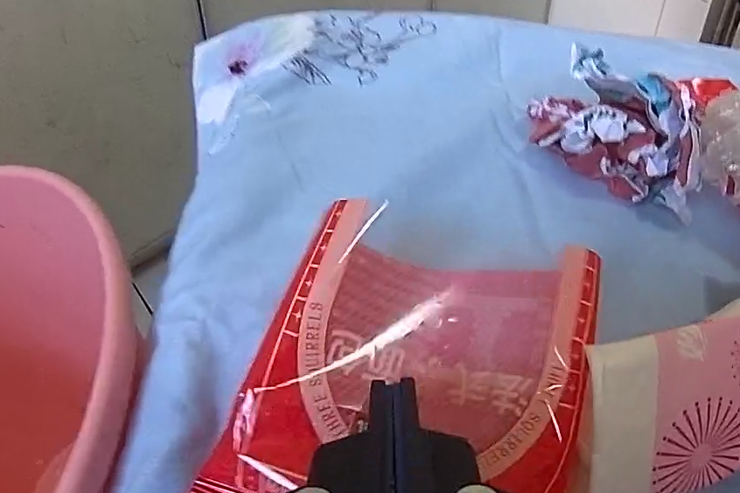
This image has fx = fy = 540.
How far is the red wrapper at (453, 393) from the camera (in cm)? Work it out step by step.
Physical size ≈ 8.0 cm
Edges: (258, 351), (578, 421)
Size in pixels = √((578 - 258)² + (421 - 351)²) = 328 px
Depth = focal length × physical size / size in pixels = 540 × 8.0 / 328 = 13.2 cm
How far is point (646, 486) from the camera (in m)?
0.12
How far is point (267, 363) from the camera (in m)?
0.13
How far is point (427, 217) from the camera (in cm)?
20.1
